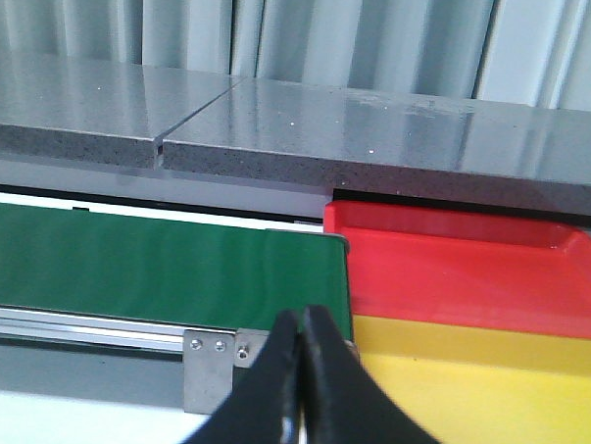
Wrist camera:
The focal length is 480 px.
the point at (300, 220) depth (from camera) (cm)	64.0
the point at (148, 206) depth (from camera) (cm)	64.2
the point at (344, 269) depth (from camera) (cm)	39.6
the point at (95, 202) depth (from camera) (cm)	64.2
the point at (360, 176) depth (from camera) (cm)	58.7
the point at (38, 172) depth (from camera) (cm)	62.9
